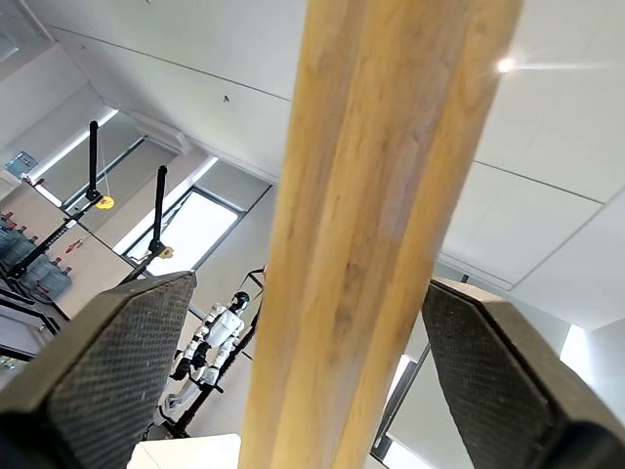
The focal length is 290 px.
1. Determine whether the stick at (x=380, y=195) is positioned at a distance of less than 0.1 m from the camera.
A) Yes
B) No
A
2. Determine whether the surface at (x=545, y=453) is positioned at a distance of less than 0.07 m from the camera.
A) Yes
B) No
A
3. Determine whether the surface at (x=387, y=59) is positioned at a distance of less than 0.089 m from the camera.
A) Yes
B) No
A
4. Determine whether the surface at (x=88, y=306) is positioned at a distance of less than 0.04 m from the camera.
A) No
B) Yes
A
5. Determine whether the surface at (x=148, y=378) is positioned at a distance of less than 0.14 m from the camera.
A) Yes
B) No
A
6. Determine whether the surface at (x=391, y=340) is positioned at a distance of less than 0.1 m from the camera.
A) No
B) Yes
B
